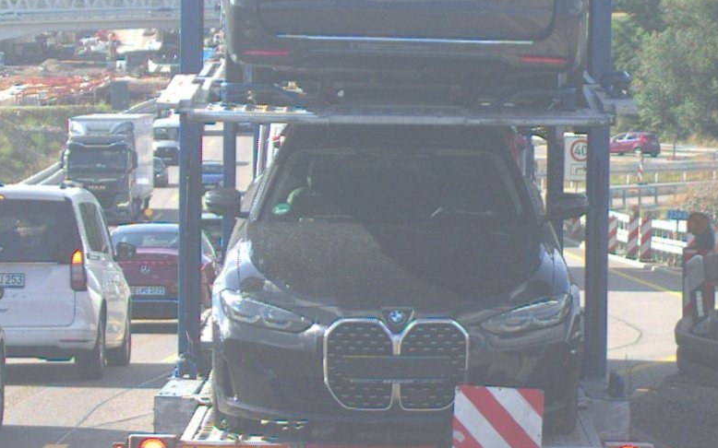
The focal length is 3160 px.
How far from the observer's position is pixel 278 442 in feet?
50.4

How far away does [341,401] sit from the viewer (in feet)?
49.3

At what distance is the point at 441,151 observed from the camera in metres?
16.7

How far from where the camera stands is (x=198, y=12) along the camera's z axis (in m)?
18.3

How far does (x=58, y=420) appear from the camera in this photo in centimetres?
2357

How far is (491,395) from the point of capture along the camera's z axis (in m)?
14.7

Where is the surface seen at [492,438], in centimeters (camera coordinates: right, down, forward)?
(63, 100, 1485)

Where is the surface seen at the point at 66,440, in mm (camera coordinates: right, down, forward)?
(-1975, 1452, 21369)

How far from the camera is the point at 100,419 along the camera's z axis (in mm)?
23620

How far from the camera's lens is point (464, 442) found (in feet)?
54.2

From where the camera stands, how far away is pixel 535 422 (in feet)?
48.4

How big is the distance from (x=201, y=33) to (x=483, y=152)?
7.64ft

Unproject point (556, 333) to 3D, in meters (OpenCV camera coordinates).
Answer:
(0.95, 0.53, 15.25)
